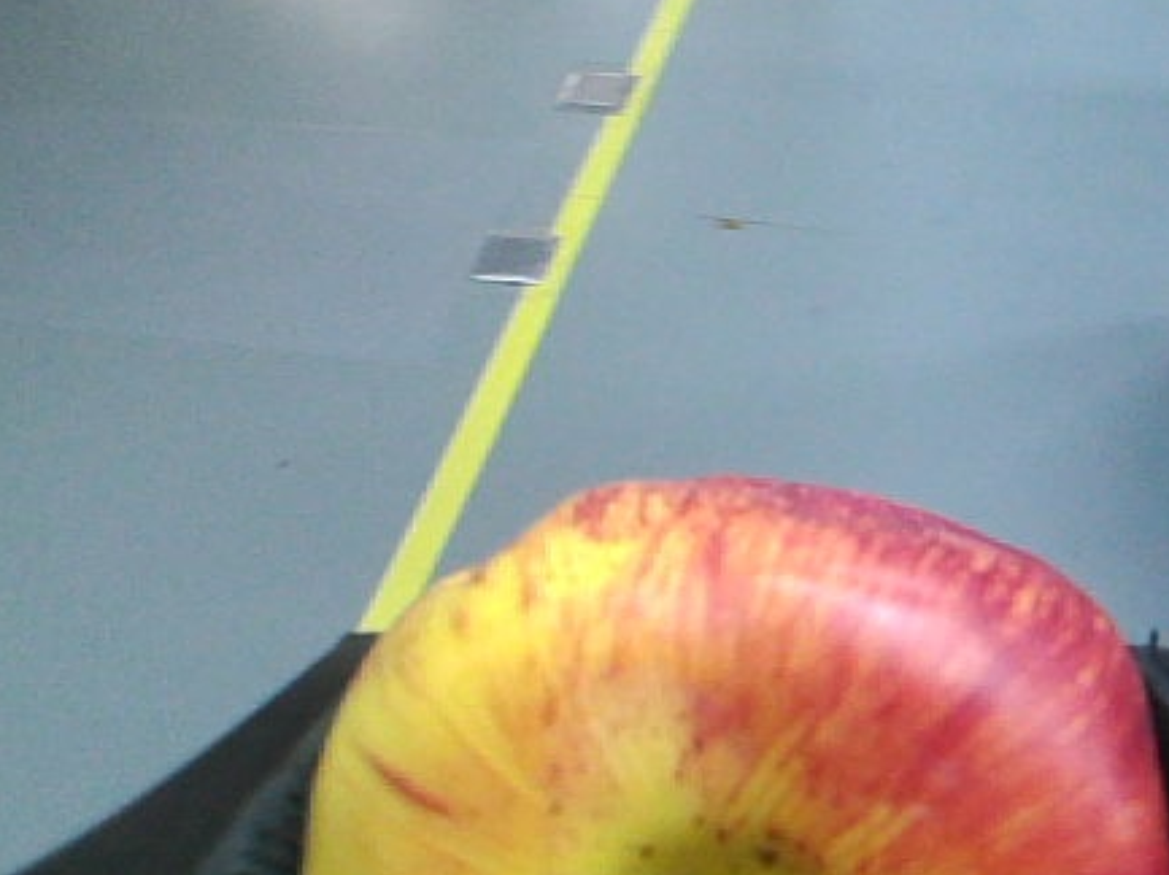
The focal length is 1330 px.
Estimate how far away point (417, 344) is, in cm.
191.4
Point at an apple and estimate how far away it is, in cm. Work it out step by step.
Position in the image: (751, 784)
Opposite edges: (314, 785), (1159, 785)
Span in pixels = 1159 - 314 = 845 px
Actual span ~ 6.1 cm
Depth = focal length * actual span / span in pixels = 1330 * 6.1 / 845 = 9.6 cm
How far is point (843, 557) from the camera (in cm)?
9.8
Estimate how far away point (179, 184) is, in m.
2.231
